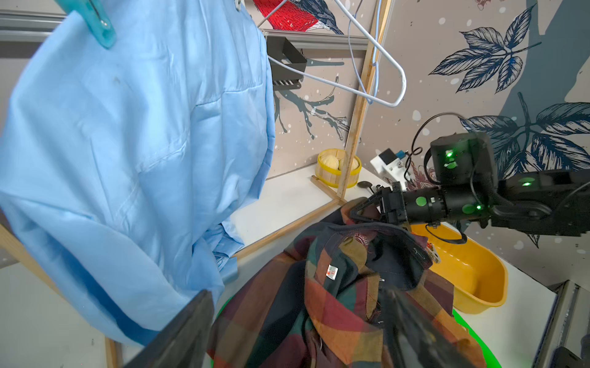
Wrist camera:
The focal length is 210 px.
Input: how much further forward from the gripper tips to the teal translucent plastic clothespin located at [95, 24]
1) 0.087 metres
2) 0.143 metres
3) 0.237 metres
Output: 1
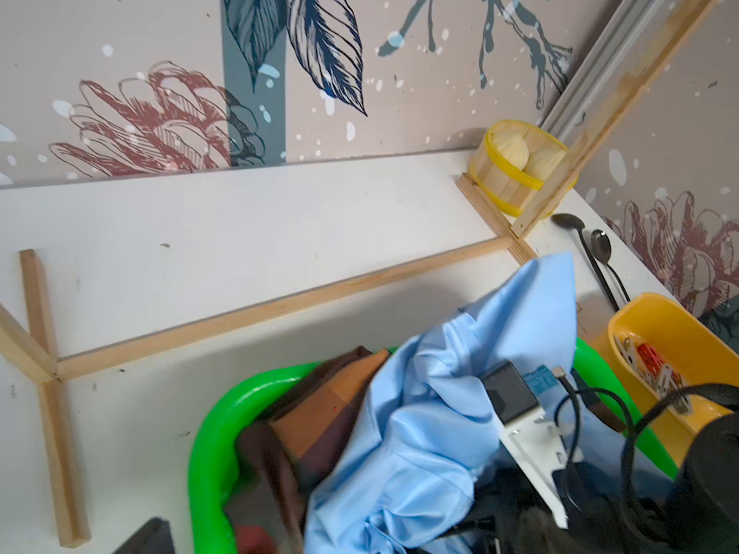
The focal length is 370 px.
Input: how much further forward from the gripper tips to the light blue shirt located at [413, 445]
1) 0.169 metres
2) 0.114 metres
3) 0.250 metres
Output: 2
